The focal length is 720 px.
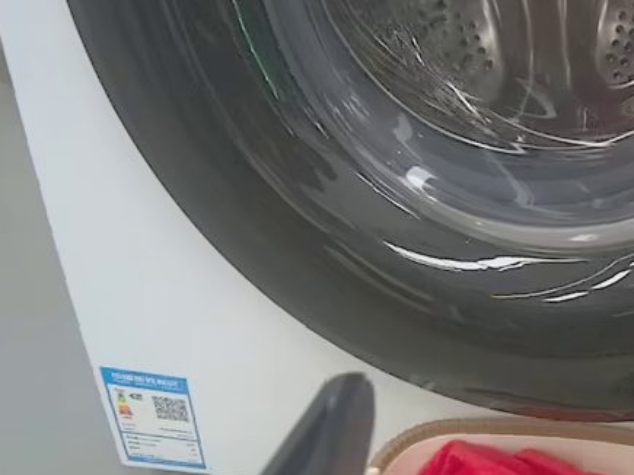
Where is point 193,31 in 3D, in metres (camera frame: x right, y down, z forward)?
(-0.061, -0.107, 0.400)

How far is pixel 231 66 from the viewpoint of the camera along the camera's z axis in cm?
41.0

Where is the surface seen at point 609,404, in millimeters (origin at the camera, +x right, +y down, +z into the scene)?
(168, 98, 381)

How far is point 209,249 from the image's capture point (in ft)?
1.653

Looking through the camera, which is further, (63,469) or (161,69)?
(63,469)

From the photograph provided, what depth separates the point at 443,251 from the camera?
424 millimetres

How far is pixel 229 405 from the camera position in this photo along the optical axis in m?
0.586

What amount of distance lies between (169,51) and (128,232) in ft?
0.505

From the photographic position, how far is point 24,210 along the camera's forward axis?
3.346 ft

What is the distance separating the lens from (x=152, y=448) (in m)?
0.637

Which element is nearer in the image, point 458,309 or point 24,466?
point 458,309

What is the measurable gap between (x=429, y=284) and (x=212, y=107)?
0.158 m

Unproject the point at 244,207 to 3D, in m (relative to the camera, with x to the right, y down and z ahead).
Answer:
(-0.039, -0.016, 0.436)

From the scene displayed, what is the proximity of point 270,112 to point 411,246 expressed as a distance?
11.0cm

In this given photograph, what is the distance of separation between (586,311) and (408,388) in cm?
17.0

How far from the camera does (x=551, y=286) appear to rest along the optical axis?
1.330ft

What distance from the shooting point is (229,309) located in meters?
0.528

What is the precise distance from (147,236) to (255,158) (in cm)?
12.5

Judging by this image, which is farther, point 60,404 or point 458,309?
point 60,404

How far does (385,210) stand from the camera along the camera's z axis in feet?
1.390

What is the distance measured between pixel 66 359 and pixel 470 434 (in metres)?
0.452
